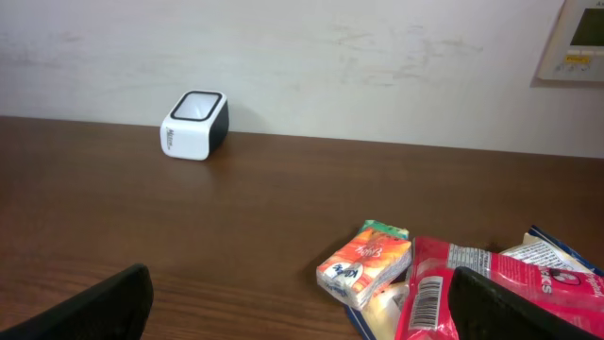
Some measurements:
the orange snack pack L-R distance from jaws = 6 centimeters right
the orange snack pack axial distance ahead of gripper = 13 centimeters
